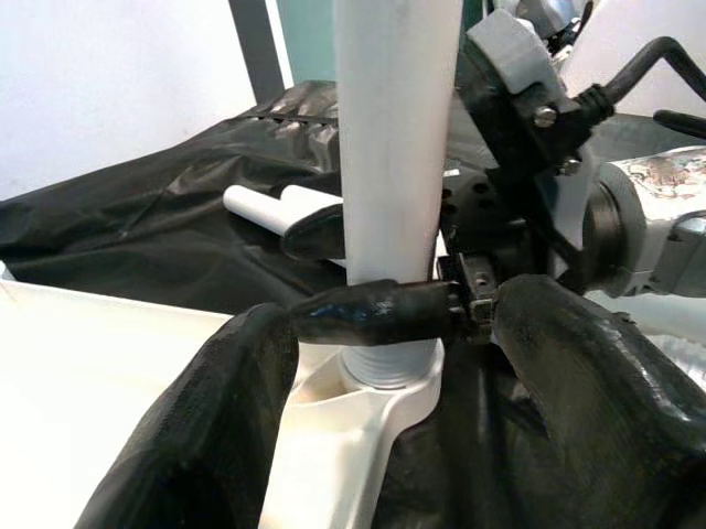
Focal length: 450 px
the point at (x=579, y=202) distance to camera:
16.3cm
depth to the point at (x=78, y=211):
38.8cm
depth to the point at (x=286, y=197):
36.4cm
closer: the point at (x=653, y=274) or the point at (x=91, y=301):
The point at (x=653, y=274)
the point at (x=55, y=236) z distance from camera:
36.4cm
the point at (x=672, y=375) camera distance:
6.0cm
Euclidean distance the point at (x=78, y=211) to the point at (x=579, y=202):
39.7cm
